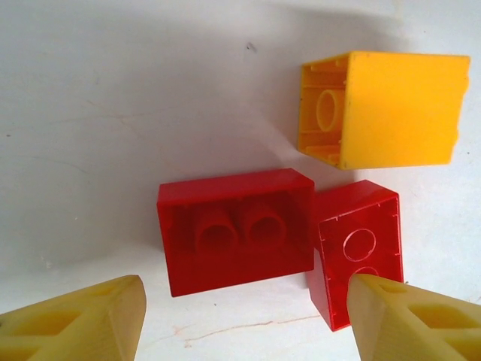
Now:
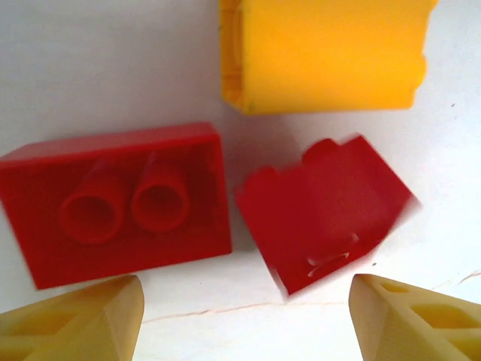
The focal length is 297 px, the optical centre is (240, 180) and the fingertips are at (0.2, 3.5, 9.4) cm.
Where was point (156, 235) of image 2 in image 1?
[259, 254]
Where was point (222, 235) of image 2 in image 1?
[307, 255]
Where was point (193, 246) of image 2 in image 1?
[285, 264]
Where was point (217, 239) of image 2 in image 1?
[304, 258]
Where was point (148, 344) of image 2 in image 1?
[221, 351]
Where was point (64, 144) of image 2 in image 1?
[189, 185]
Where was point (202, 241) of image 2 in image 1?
[292, 260]
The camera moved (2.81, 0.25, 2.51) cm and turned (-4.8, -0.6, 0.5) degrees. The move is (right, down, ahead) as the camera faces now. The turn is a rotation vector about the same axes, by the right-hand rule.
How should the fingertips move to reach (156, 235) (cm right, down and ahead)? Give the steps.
Same point in image 1: (259, 254)
Lens distortion: small
Corrected for the turn = (259, 254) rotated by (4.8, 0.6, -0.5) degrees = (262, 228)
Disparity in x = 262 − 156 = 106 px
Pixels from centre = 262 − 240 = 22 px
Depth = (focal length × move right − pixels from centre × move ahead) ÷ disparity = (297 × 2.81 − 22 × 2.51) ÷ 106 = (834.57 − 55.22) ÷ 106 = 779.35 ÷ 106 = 7.4 cm
Right of the camera = (x − centre x) × depth ÷ focal length = (156 − 240) × 7.4 ÷ 297 = -2.1 cm
Down from the camera = (y − centre y) × depth ÷ focal length = (235 − 180) × 7.4 ÷ 297 = 1.4 cm
From the fingertips = (right, down, depth) − fingertips = (-2.1, 1.4, 7.4) − (0.2, 3.5, 9.4) = (-2.3, -2.1, -2.0) cm
Is that point where the fingertips would close? no
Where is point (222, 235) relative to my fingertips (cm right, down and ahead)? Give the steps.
Same point in image 1: (307, 255)
Lens distortion: small
Corrected for the turn = (307, 255) rotated by (4.8, 0.6, -0.5) degrees = (310, 229)
Disparity in x = 310 − 222 = 88 px
Pixels from centre = 310 − 240 = 70 px
Depth = (focal length × move right − pixels from centre × move ahead) ÷ disparity = (297 × 2.81 − 70 × 2.51) ÷ 88 = (834.57 − 175.7) ÷ 88 = 658.87 ÷ 88 = 7.5 cm
Right of the camera = (x − centre x) × depth ÷ focal length = (222 − 240) × 7.5 ÷ 297 = -0.5 cm
Down from the camera = (y − centre y) × depth ÷ focal length = (235 − 180) × 7.5 ÷ 297 = 1.4 cm
From the fingertips = (right, down, depth) − fingertips = (-0.5, 1.4, 7.5) − (0.2, 3.5, 9.4) = (-0.7, -2.1, -1.9) cm
Is that point where the fingertips would close? no
